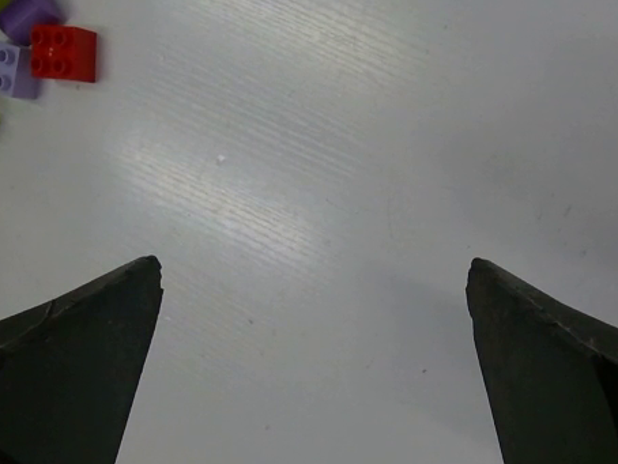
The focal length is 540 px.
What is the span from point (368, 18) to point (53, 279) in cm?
26.6

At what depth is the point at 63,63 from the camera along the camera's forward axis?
1.027ft

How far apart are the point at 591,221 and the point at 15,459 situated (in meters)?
0.261

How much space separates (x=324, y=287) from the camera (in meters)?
0.311

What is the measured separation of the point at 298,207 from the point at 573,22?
0.562 feet

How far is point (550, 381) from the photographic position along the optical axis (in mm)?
92

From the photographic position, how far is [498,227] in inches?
10.90

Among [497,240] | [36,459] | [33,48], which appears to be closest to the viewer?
[36,459]

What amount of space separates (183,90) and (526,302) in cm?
26.1

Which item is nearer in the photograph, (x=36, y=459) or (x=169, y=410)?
(x=36, y=459)

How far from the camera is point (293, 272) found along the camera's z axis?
1.035 ft

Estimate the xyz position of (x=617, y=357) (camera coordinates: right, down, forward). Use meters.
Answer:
(0.047, 0.019, 0.080)

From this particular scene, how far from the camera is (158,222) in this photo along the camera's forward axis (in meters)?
0.337

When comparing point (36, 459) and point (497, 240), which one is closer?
point (36, 459)

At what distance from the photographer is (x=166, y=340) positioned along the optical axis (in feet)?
1.146

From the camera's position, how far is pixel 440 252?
0.945ft

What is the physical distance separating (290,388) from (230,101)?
0.573 ft

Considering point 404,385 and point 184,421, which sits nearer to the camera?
point 404,385

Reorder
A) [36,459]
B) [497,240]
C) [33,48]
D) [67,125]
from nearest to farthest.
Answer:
[36,459], [497,240], [33,48], [67,125]

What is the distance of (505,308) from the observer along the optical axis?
11.6cm

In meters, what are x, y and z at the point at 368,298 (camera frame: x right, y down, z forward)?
(0.034, 0.038, 0.304)

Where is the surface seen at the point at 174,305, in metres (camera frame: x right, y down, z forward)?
(-0.084, 0.046, 0.343)

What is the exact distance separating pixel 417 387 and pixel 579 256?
0.113 m
